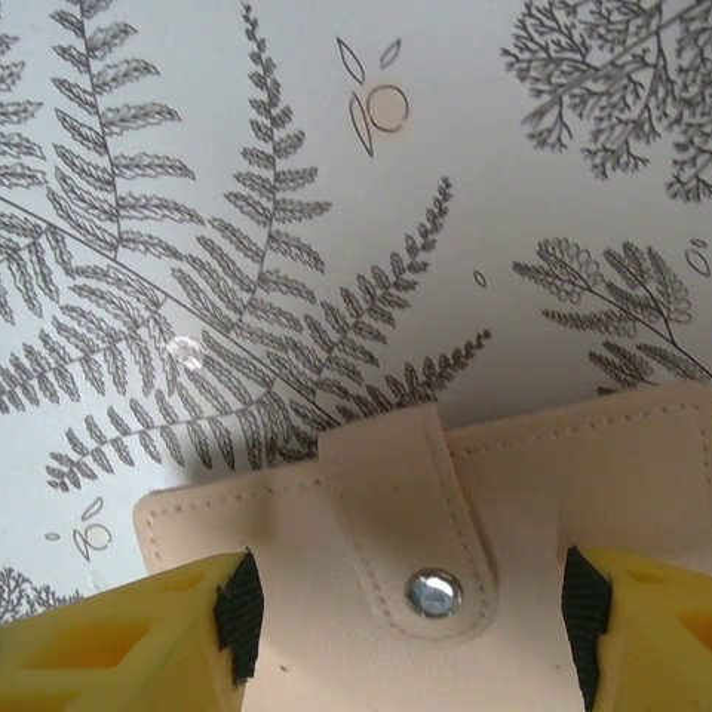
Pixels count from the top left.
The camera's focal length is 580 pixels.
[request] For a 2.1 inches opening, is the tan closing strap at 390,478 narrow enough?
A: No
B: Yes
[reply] B
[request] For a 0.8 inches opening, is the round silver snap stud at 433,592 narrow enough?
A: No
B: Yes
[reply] B
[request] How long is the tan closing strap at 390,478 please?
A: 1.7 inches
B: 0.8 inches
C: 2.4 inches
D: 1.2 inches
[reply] A
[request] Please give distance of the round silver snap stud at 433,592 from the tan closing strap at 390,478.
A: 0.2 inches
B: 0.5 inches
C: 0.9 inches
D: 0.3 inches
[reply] C
